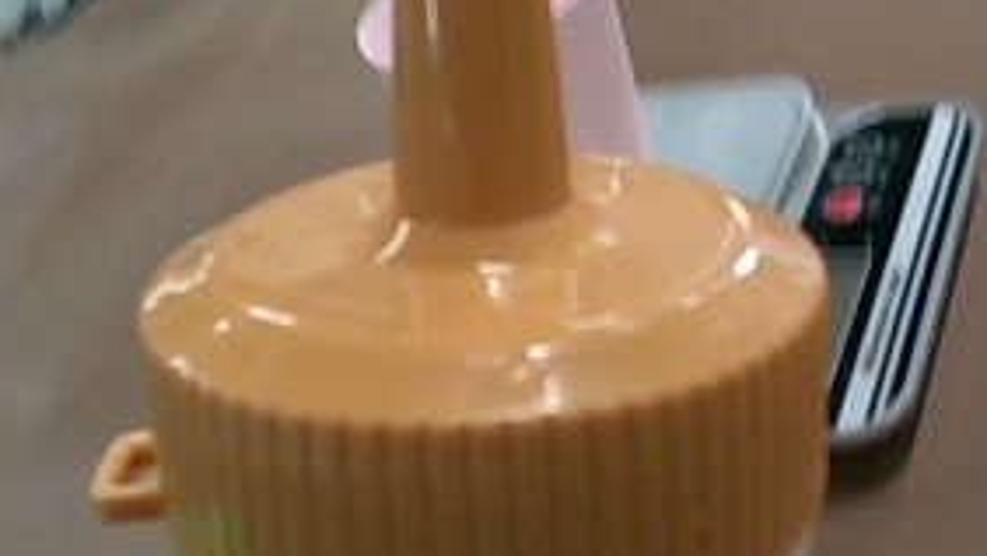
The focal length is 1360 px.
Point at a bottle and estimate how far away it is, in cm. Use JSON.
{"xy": [481, 459], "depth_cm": 7.7}
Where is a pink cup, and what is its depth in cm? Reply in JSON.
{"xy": [589, 40], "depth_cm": 38.1}
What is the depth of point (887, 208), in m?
0.419
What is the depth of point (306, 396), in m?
0.080
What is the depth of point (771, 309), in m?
0.087
